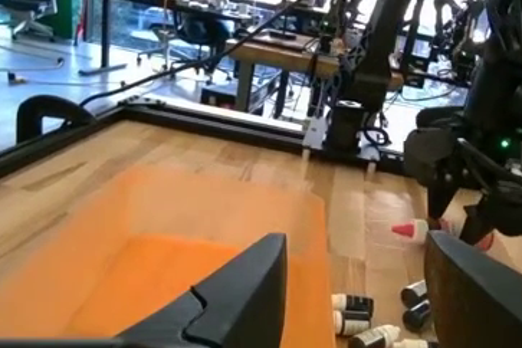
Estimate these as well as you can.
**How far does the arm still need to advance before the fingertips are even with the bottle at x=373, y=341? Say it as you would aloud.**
Eighteen centimetres.

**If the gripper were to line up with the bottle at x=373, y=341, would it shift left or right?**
Right.

